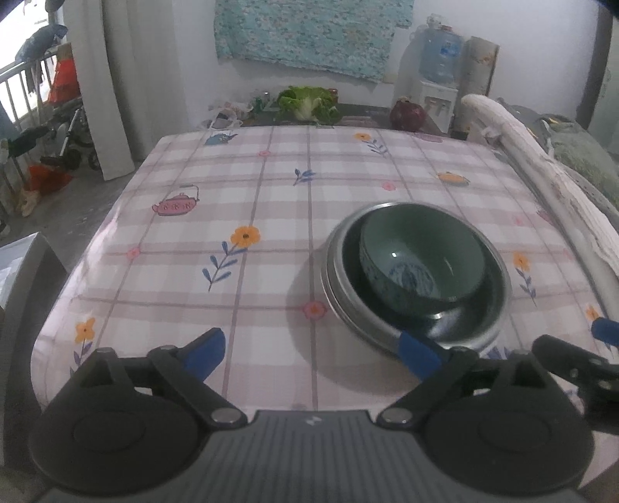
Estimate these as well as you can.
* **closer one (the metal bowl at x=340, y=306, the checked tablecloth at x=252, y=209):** the metal bowl
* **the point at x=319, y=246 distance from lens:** 13 in
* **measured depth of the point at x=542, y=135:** 24 in
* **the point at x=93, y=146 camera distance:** 53 in
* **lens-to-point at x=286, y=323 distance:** 10 in
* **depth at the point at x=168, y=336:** 10 in
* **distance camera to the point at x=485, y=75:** 58 in
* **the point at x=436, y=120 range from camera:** 70 in
